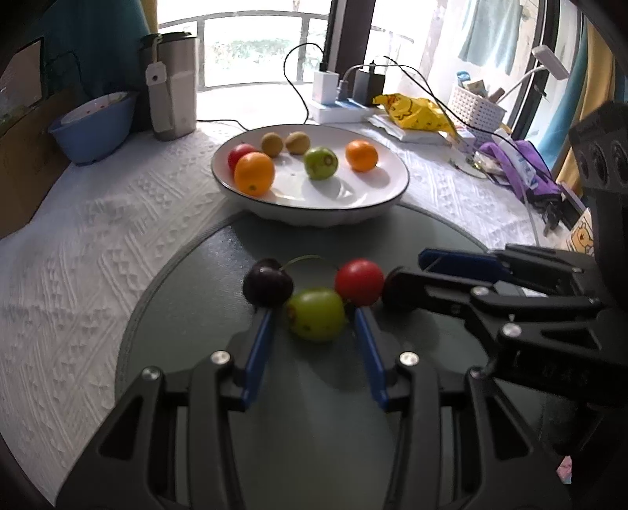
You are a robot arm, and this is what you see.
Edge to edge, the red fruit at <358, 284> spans 2.6 centimeters.
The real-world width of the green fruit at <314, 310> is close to 2.7 centimeters.
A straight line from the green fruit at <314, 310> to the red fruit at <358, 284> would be 2.9 centimeters long.
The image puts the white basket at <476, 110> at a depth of 31.1 centimeters.
